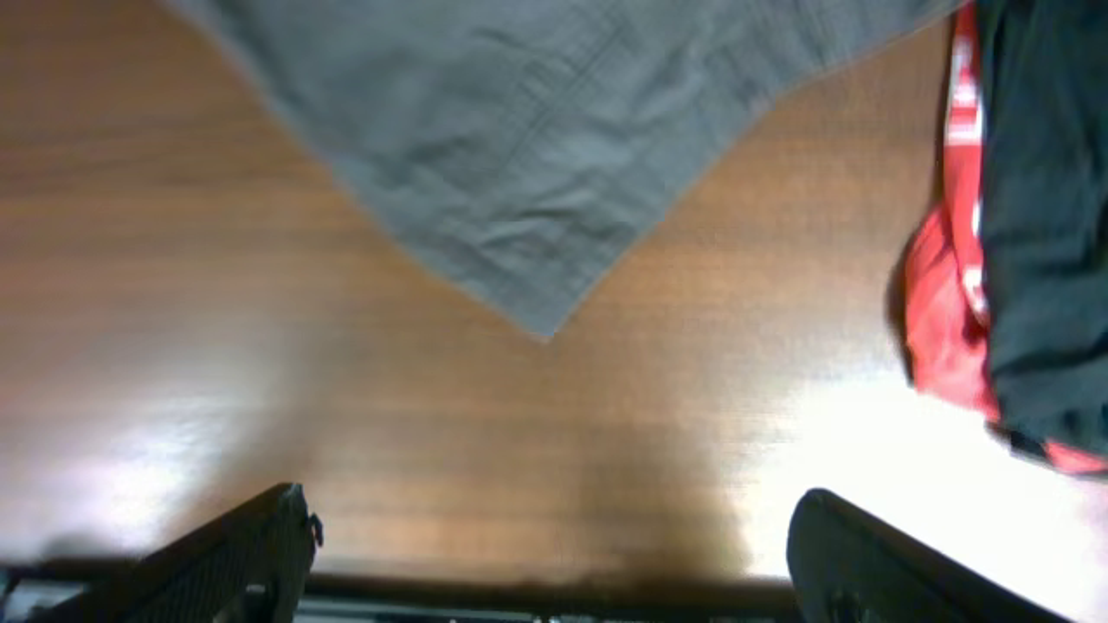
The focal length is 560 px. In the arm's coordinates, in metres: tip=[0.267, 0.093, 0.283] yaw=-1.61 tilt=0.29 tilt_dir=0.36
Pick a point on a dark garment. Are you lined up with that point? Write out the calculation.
Dark garment: at (1044, 37)
Going straight down, the gripper lands at: (601, 294)
Error right in the picture ≈ 0.237 m
Error up in the picture ≈ 0.149 m
Picture right, in the arm's axes = (cos(yaw), sin(yaw)) = (cos(-1.61), sin(-1.61)) = (-0.039, -0.999)
Picture up, in the arm's axes = (-sin(yaw), cos(yaw)) = (0.999, -0.039)
Move = error right · picture right + error up · picture up = 0.237 · (-0.039, -0.999) + 0.149 · (0.999, -0.039) = (0.140, -0.243) m
Goal = tip + move = (0.267, 0.093) + (0.140, -0.243) = (0.407, -0.150) m
Length of the move = √(0.140² + (-0.243)²) = 0.280 m
Lined up (within 0.02 m)? 0.280 ≥ 0.02, so no
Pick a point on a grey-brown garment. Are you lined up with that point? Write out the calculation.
Grey-brown garment: at (516, 120)
Going straight down, the gripper lands at: (601, 294)
Error right in the picture ≈ -0.058 m
Error up in the picture ≈ 0.115 m
Picture right, in the arm's axes = (cos(yaw), sin(yaw)) = (cos(-1.61), sin(-1.61)) = (-0.039, -0.999)
Picture up, in the arm's axes = (-sin(yaw), cos(yaw)) = (0.999, -0.039)
Move = error right · picture right + error up · picture up = -0.058 · (-0.039, -0.999) + 0.115 · (0.999, -0.039) = (0.117, 0.053) m
Goal = tip + move = (0.267, 0.093) + (0.117, 0.053) = (0.384, 0.146) m
Length of the move = √(0.117² + 0.053²) = 0.128 m
Lined up (within 0.02 m)? 0.128 ≥ 0.02, so no
